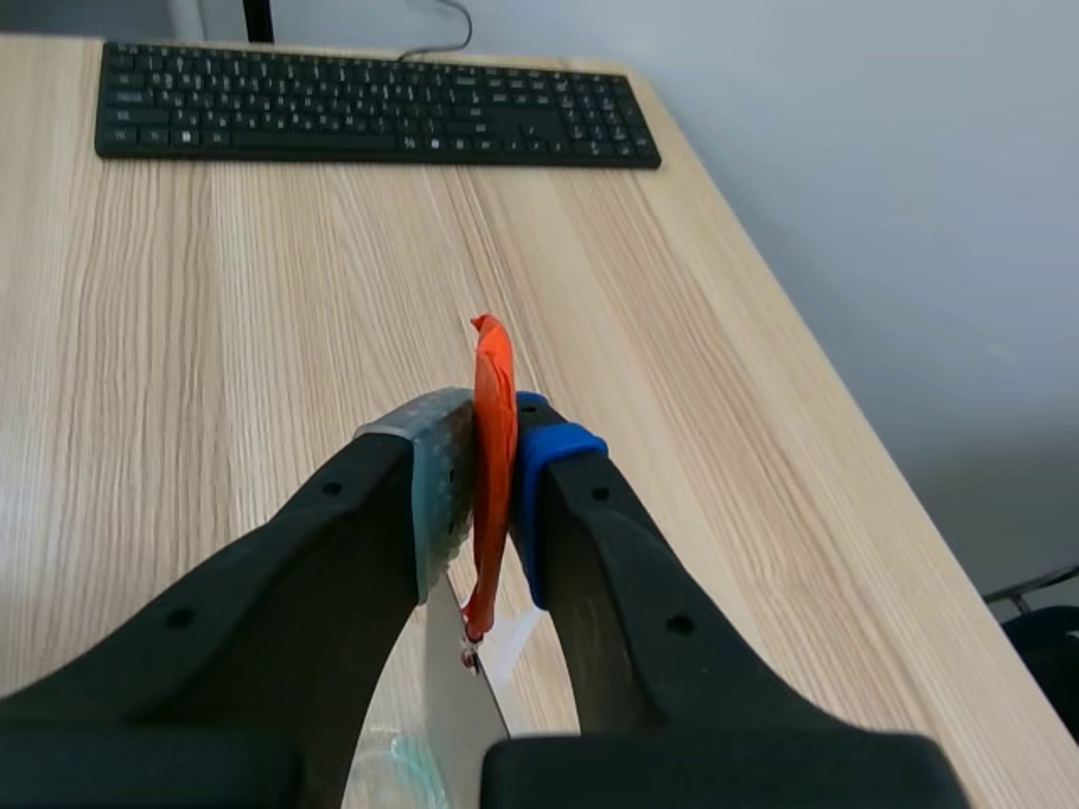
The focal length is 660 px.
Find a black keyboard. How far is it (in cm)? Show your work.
Pixel: (371, 107)
Endpoints: (96, 99), (646, 124)
Span in pixels = √((646 − 96)² + (124 − 99)²) = 551 px
Real span ≈ 41.2 cm
Depth = focal length × real span ÷ span in pixels = 660 × 41.2 ÷ 551 = 49.4 cm
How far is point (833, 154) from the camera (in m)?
0.619
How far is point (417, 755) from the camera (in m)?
0.279
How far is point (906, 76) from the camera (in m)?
0.551
